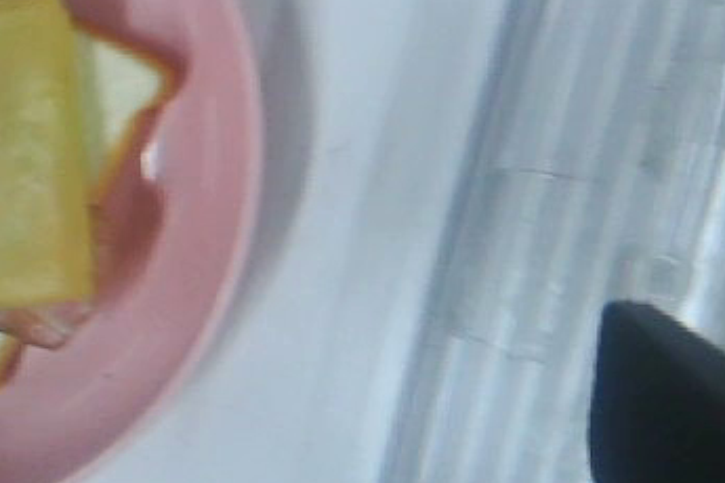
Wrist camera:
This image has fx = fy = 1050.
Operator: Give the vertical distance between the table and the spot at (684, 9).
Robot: About 0.0 inches
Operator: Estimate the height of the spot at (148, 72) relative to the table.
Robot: About 0.9 inches
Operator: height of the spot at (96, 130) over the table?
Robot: About 0.9 inches
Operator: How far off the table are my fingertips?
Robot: About 7.0 inches
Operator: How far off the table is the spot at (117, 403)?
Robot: About 0.6 inches
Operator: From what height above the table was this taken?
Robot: About 11.6 inches
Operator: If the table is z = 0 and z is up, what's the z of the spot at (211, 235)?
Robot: About 0.7 inches
